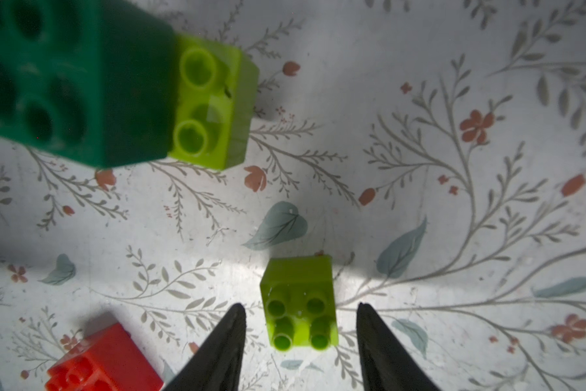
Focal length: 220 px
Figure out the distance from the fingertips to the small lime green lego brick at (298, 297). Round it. 1 cm
